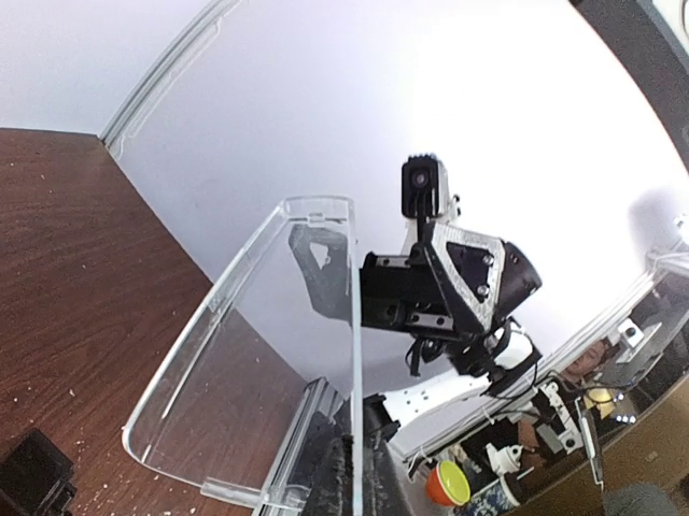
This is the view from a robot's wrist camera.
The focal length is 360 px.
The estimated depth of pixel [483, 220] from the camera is 64.3 cm.
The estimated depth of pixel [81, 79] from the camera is 46.6 cm.
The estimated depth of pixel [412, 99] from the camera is 60.8 cm.
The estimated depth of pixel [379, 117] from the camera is 62.3 cm.
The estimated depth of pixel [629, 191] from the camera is 58.8 cm.
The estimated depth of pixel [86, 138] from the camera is 57.7 cm.
